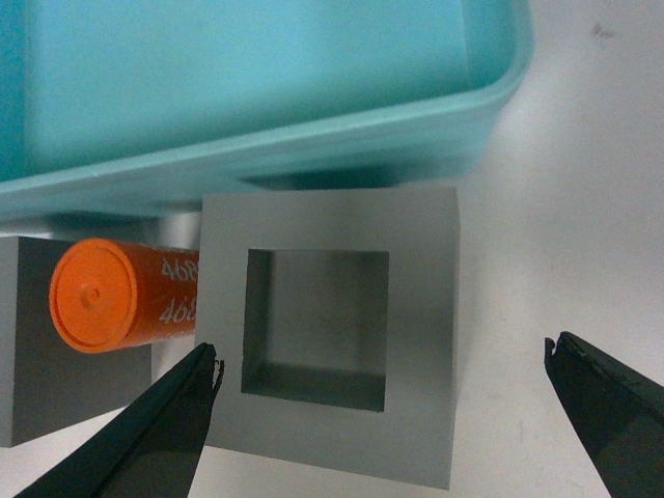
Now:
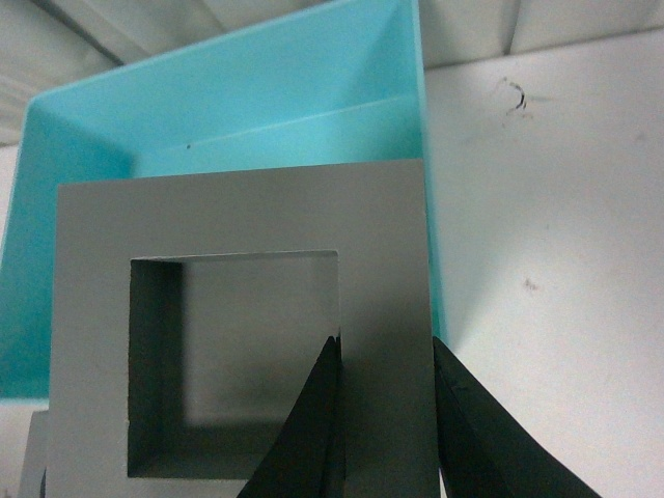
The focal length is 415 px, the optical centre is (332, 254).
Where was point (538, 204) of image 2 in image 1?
out of view
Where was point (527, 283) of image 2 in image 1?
[600, 32]
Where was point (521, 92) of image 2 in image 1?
out of view
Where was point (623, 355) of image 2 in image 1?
out of view
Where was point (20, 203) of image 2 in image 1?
out of view
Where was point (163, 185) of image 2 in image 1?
moved
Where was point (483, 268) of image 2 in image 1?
[533, 19]
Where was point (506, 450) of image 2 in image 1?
on the gripper
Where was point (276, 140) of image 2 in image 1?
out of view
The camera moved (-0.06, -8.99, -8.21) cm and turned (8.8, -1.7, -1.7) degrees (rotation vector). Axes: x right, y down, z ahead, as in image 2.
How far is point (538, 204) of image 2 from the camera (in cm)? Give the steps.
Match in image 1: out of view, so can't triangulate
Depth ≈ 29.1 cm
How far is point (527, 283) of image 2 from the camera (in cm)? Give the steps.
Match in image 1: (600, 32)
Lens distortion: small
Without the rotation = (600, 32) rotated by (-8.8, 1.7, 1.7) degrees = (605, 113)
Shift in y = 113 − 283 = -170 px
Pixels from centre = 113 − 254 = -141 px
Depth = (focal length × move down − pixels from centre × move ahead) / shift = (415 × (-8.99) − (-141) × (-8.21)) / (-170) = (-3730.85 − 1157.61) / (-170) = -4888.46 / (-170) = 28.8 cm
